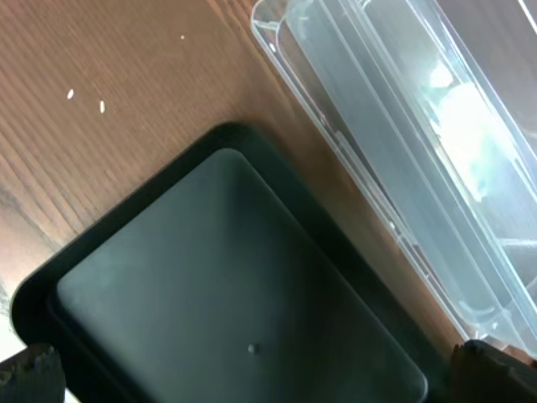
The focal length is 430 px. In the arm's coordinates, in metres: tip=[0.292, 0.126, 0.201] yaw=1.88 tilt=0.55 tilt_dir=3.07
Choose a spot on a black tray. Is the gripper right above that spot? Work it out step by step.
Black tray: pixel (239, 340)
Spot straight below the gripper: (185, 277)
Gap right in the picture ≈ 0.038 m
Gap up in the picture ≈ -0.045 m
Picture right, in the arm's axes = (cos(yaw), sin(yaw)) = (cos(1.88), sin(1.88)) = (-0.304, 0.953)
Picture up, in the arm's axes = (-sin(yaw), cos(yaw)) = (-0.953, -0.304)
Move = gap right · picture right + gap up · picture up = 0.038 · (-0.304, 0.953) + (-0.045) · (-0.953, -0.304) = (0.031, 0.050) m
Goal = tip + move = (0.292, 0.126) + (0.031, 0.050) = (0.323, 0.176) m
Length of the move = √(0.031² + 0.050²) = 0.059 m
Lined up (within 0.02 m)? 0.059 ≥ 0.02, so no
